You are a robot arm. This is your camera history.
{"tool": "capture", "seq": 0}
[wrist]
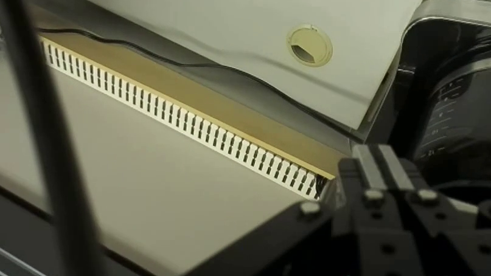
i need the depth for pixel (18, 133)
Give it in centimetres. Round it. 67 centimetres
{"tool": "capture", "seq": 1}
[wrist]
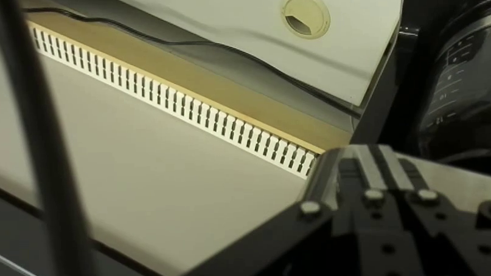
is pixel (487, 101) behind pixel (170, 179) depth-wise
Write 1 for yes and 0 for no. 0
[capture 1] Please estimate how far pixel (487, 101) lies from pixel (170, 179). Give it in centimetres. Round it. 42 centimetres
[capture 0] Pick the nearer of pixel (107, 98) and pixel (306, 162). pixel (306, 162)
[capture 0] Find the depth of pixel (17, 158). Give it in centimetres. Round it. 64 centimetres
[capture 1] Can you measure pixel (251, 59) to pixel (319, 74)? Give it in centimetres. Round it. 12 centimetres
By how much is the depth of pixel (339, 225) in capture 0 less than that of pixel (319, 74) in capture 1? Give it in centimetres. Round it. 56 centimetres
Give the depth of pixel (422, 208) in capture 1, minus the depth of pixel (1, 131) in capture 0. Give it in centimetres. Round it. -55 centimetres
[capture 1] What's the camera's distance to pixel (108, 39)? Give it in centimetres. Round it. 68 centimetres
